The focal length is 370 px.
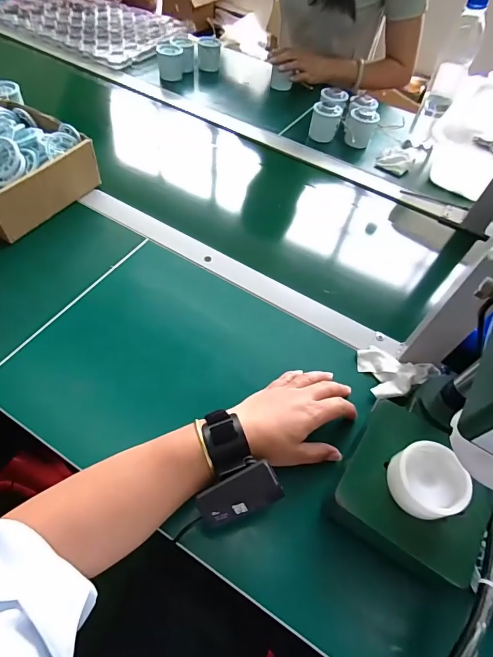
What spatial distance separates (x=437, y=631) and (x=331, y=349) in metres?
0.297

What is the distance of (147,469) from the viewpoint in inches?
12.46

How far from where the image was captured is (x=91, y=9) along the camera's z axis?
105.5 centimetres

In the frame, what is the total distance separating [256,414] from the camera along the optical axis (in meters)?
0.356

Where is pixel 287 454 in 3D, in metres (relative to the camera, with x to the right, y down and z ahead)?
(0.039, 0.120, 0.349)

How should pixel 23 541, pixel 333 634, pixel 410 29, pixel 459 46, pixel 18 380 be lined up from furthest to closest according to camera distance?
pixel 410 29
pixel 459 46
pixel 18 380
pixel 333 634
pixel 23 541

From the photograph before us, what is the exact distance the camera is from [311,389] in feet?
1.294

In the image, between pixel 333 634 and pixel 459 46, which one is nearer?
pixel 333 634

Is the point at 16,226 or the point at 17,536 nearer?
the point at 17,536

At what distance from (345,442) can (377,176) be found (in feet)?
1.772

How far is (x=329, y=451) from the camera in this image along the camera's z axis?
1.257ft

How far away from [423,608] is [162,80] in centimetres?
107.8

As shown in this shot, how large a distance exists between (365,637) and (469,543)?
0.449 feet

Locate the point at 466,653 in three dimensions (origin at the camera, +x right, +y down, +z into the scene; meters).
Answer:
(0.175, 0.258, 0.289)

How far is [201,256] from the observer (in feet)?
1.789

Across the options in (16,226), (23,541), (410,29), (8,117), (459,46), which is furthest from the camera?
(410,29)

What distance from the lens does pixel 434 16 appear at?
3.973ft

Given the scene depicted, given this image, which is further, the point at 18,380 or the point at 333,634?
the point at 18,380

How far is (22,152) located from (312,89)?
65.1cm

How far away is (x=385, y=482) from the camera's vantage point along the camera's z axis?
34.4cm

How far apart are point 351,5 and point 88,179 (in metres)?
0.690

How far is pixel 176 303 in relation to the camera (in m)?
0.501

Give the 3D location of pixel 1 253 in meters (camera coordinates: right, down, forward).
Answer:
(-0.351, -0.107, 0.530)
